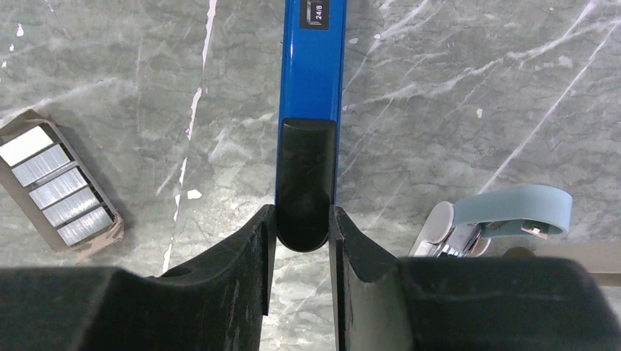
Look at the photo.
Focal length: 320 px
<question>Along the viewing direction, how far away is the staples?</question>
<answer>18.7 centimeters.</answer>
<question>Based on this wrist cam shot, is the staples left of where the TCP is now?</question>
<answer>Yes.</answer>
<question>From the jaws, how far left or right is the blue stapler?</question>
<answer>0.4 centimeters right.</answer>
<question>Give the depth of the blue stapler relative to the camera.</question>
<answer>13.8 centimeters.</answer>
